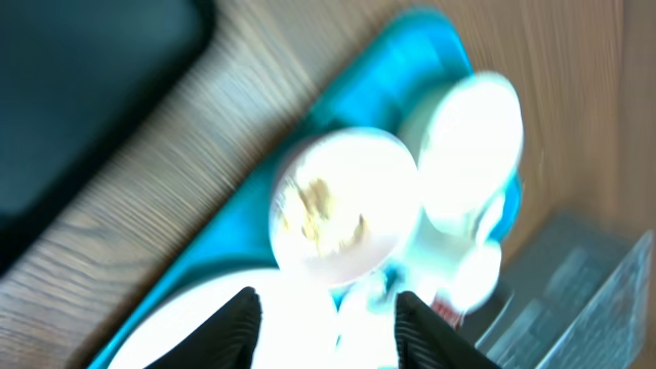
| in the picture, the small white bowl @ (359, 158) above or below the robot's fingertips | above |
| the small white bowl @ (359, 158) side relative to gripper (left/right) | right |
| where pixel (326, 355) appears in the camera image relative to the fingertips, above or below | below |
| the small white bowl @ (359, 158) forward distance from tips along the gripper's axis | 17 centimetres |
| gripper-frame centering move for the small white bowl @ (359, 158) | right 2 centimetres; down 2 centimetres |
